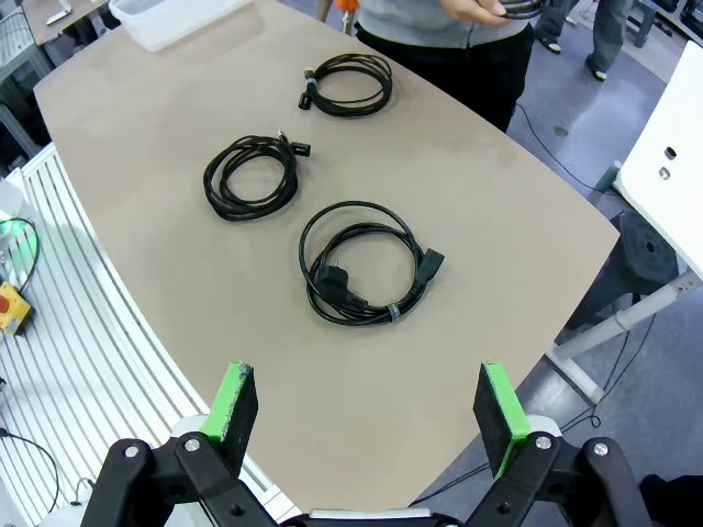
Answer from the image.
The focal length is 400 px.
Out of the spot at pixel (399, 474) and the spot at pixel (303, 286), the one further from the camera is the spot at pixel (303, 286).
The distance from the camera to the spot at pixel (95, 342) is sixty centimetres.
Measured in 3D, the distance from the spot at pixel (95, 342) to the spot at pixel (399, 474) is fifty-six centimetres.
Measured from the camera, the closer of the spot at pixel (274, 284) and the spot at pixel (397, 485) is the spot at pixel (397, 485).
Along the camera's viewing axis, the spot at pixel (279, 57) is sixty-eight centimetres out.
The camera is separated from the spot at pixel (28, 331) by sixty centimetres.
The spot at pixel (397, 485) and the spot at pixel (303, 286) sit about twenty-six centimetres from each other.
